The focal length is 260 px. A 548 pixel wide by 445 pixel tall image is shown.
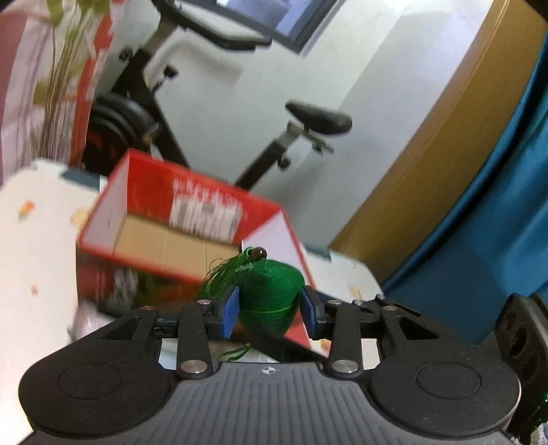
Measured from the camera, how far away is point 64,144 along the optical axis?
449 millimetres

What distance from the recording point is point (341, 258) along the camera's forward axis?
70.8 cm

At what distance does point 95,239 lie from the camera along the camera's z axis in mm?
231

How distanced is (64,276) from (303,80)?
1140 millimetres

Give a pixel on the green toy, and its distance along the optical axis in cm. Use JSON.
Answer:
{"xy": [271, 301], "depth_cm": 13.5}

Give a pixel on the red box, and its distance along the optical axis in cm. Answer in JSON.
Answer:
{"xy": [192, 219], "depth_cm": 44.0}

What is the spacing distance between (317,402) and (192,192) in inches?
15.80

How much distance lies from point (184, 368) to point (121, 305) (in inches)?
8.90

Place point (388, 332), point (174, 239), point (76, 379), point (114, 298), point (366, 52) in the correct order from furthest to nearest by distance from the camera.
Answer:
point (366, 52)
point (174, 239)
point (114, 298)
point (388, 332)
point (76, 379)

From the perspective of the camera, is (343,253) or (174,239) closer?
(174,239)

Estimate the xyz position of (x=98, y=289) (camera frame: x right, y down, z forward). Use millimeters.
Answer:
(-174, 60, 213)

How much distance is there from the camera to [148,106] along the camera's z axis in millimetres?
686

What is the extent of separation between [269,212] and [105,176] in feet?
2.180

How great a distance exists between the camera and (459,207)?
0.678 m

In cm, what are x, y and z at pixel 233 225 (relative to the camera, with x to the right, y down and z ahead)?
(-6.6, -0.8, 46.3)

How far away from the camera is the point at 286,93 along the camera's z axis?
1.034 m

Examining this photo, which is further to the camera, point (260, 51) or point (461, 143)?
point (260, 51)

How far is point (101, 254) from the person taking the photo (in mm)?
190

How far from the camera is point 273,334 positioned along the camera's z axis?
0.452ft
